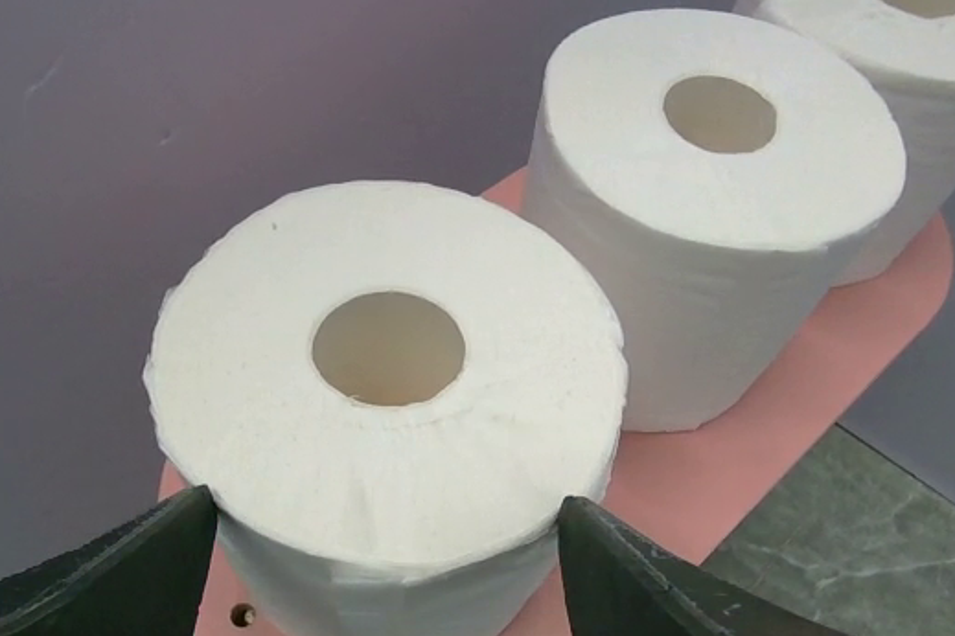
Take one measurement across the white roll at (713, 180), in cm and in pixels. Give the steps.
Physical size ≈ 12.1 cm
Endpoints: (634, 14), (789, 337)
Size in the image = √((789 - 634)² + (337 - 14)²) = 358 px
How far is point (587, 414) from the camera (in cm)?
15.5
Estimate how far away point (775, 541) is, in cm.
64.1
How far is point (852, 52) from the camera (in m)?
0.237
